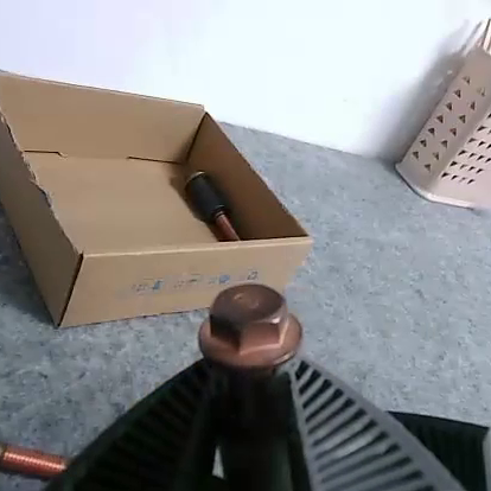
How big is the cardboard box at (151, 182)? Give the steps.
Real size ≈ 16.2 cm
Edge pixels: (1, 203), (255, 169)
Apparent size = √((255 − 1)² + (203 − 169)²) = 256 px
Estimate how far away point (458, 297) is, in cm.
48.3
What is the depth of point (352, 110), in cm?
58.6
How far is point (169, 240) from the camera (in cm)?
35.1
